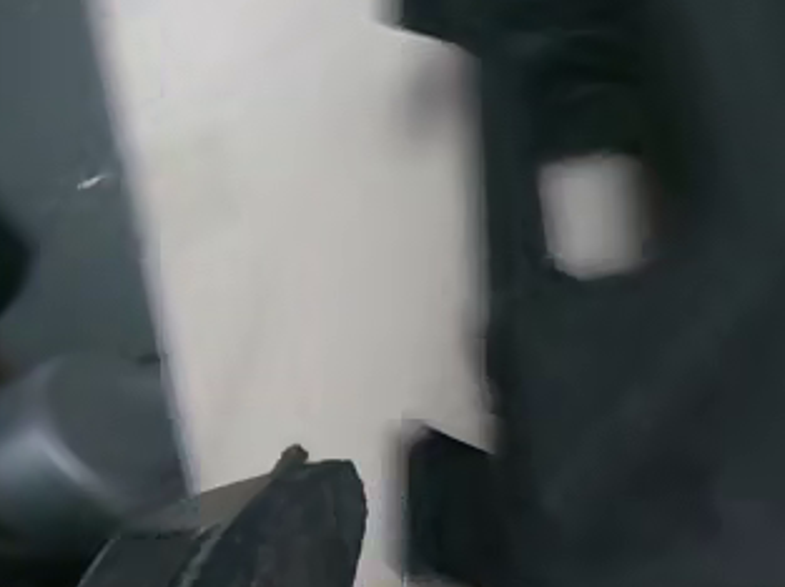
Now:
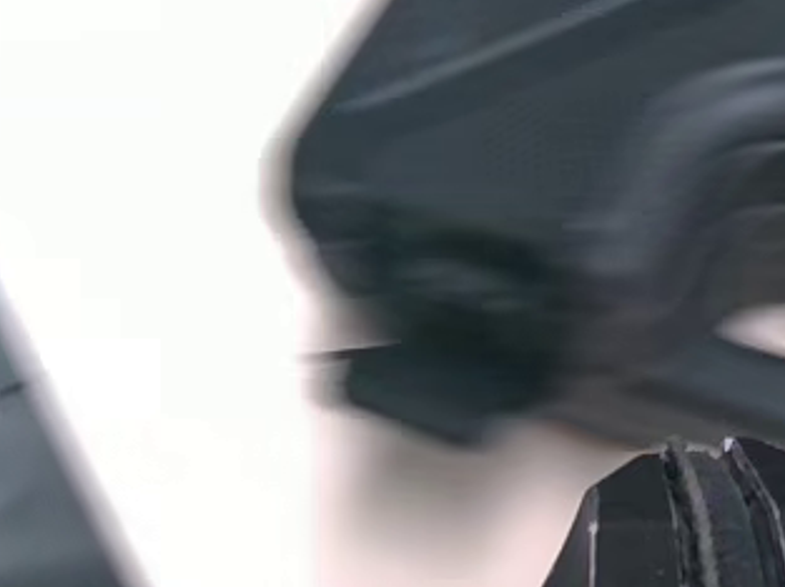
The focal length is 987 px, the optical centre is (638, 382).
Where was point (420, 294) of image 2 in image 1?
moved
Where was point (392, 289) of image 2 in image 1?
moved
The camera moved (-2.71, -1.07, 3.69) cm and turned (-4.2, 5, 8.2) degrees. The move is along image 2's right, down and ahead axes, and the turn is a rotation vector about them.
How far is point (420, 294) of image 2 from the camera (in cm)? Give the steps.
In image 1: it moved, so can't triangulate
Estimated depth: about 16.0 cm
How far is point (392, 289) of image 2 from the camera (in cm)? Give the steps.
In image 1: it moved, so can't triangulate
Estimated depth: about 16.3 cm
